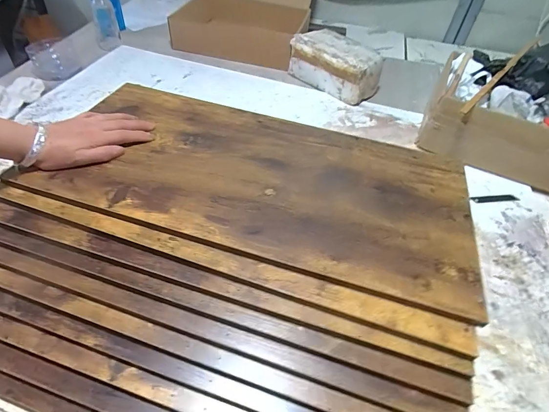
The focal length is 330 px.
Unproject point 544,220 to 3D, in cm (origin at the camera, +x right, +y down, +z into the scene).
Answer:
(51.6, 2.7, 63.5)

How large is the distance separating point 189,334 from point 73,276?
15.6cm

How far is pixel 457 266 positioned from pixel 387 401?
0.165 m

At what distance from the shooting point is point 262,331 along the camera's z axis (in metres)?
0.351

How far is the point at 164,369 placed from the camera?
351 mm

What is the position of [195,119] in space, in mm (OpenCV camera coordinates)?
(-129, -141, 543)

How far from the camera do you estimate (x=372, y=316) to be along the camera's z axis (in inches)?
13.49

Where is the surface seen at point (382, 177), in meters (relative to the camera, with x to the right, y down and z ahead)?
(0.154, -0.040, 0.476)

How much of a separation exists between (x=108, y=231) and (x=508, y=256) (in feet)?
2.004

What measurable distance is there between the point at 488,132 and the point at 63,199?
732 mm

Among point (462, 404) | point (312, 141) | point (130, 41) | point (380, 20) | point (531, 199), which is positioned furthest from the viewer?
point (380, 20)

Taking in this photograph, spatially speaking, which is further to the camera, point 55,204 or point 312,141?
point 312,141

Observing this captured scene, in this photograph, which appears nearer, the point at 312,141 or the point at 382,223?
the point at 382,223

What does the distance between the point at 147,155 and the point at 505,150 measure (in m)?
0.665

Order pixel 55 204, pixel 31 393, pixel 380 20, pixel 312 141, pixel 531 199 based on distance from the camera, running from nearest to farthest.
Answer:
pixel 31 393, pixel 55 204, pixel 312 141, pixel 531 199, pixel 380 20

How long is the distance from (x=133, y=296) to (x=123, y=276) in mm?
26

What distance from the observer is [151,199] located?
414 mm

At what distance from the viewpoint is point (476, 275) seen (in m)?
0.374

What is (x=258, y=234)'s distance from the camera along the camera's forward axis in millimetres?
388

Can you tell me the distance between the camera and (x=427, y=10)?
1.219m

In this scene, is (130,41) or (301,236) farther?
(130,41)

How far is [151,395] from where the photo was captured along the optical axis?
0.345 m

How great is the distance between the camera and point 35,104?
29.91 inches
